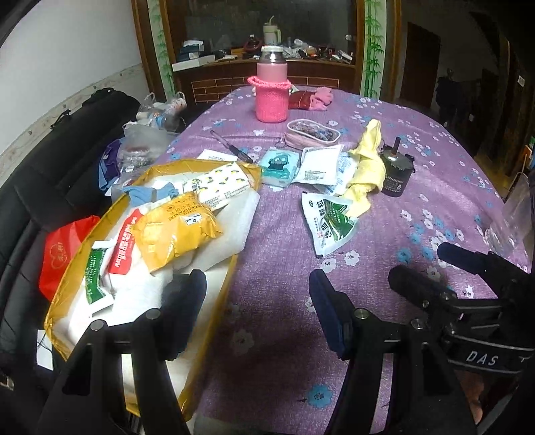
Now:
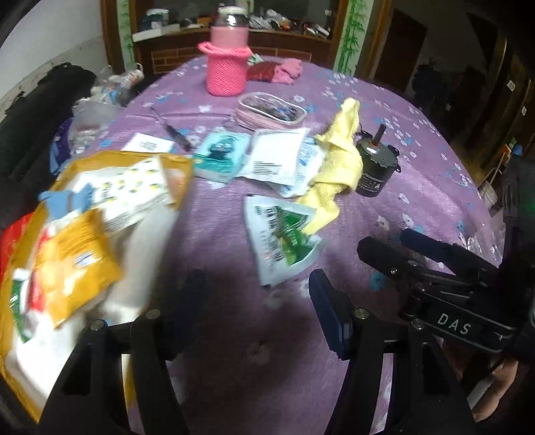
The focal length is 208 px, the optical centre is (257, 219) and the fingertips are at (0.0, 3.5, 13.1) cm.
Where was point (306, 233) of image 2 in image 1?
[347, 215]
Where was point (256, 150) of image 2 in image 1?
[304, 163]
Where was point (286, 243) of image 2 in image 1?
[333, 223]
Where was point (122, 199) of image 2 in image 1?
[213, 188]
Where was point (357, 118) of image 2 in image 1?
[379, 135]
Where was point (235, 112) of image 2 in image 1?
[284, 135]
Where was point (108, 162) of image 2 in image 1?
[186, 167]
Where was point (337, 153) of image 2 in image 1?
[366, 161]
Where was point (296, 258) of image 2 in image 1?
[340, 235]
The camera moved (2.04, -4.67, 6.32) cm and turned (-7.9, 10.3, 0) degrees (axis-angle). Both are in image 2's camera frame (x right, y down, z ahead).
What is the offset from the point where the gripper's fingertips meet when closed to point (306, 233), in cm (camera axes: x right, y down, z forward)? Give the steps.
Match in image 1: (347, 215)
Lens distortion: small
Without the rotation = (347, 215) rotated by (7.9, -10.3, 0) degrees = (306, 187)
Disparity in y = 187 - 233 = -46 px
Pixels from centre = 187 - 219 = -32 px
Depth = (focal length * move down - pixels from centre * move ahead) / disparity = (208 * (-4.67) - (-32) * 6.32) / (-46) = (-971.36 - (-202.24)) / (-46) = -769.12 / (-46) = 16.7 cm
Right of the camera = (x - centre x) * depth / focal length = (306 - 257) * 16.7 / 208 = 3.9 cm
Down from the camera = (y - centre y) * depth / focal length = (233 - 219) * 16.7 / 208 = 1.1 cm
From the fingertips = (right, down, depth) - fingertips = (3.9, 1.1, 16.7) - (0.0, 3.5, 13.1) = (3.9, -2.4, 3.6) cm
Would closing now pinch that exact spot? no
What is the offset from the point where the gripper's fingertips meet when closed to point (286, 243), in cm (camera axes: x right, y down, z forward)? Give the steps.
Match in image 1: (333, 223)
Lens distortion: small
Without the rotation = (333, 223) rotated by (7.9, -10.3, 0) degrees = (293, 195)
Disparity in y = 195 - 243 = -48 px
Pixels from centre = 195 - 219 = -24 px
Depth = (focal length * move down - pixels from centre * move ahead) / disparity = (208 * (-4.67) - (-24) * 6.32) / (-48) = (-971.36 - (-151.68)) / (-48) = -819.68 / (-48) = 17.1 cm
Right of the camera = (x - centre x) * depth / focal length = (286 - 257) * 17.1 / 208 = 2.4 cm
Down from the camera = (y - centre y) * depth / focal length = (243 - 219) * 17.1 / 208 = 2.0 cm
From the fingertips = (right, down, depth) - fingertips = (2.4, 2.0, 17.1) - (0.0, 3.5, 13.1) = (2.4, -1.5, 4.0) cm
Would closing now pinch that exact spot? no
